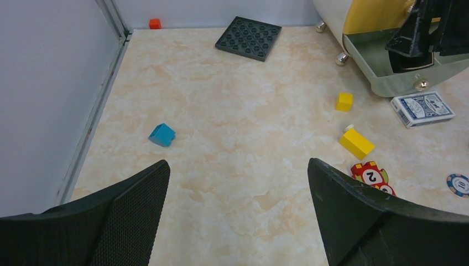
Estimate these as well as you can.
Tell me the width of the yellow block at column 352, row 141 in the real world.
~33mm.
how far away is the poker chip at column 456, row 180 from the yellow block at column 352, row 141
~179mm.
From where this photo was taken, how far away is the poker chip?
~393mm.
